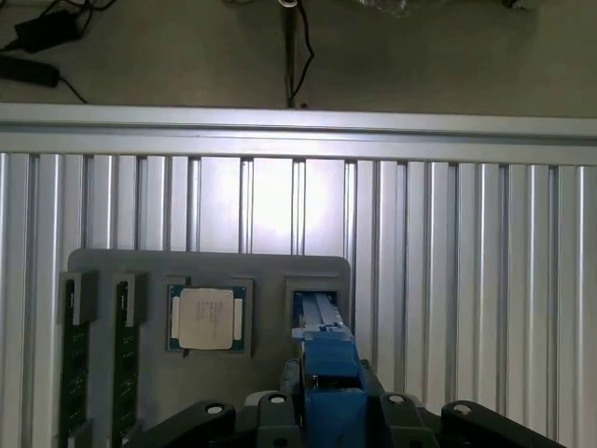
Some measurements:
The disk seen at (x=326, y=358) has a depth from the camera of 11 cm.
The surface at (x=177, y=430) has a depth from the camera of 8 cm.
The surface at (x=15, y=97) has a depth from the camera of 109 cm.
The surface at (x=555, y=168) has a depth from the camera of 29 cm.
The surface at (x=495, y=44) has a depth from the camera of 115 cm.
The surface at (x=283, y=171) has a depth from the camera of 28 cm.
